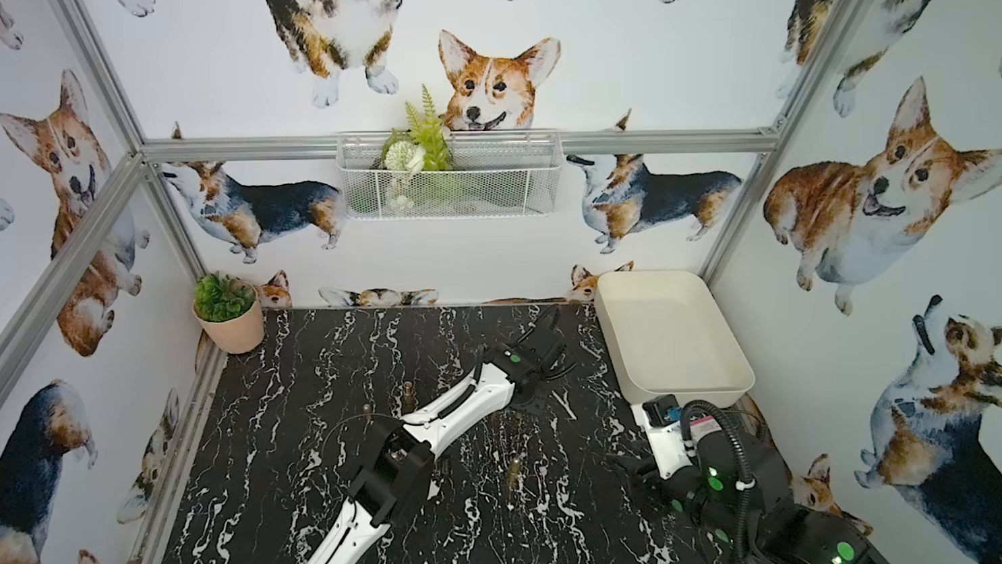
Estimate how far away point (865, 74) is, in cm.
78.9
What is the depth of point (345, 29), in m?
0.811
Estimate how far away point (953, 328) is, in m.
0.667
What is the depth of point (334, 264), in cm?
117.0
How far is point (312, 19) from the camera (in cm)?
80.4
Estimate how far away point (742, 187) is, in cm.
103.9
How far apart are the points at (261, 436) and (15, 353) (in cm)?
46.3
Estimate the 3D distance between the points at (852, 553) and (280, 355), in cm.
102.7
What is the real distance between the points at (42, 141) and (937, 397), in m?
1.300
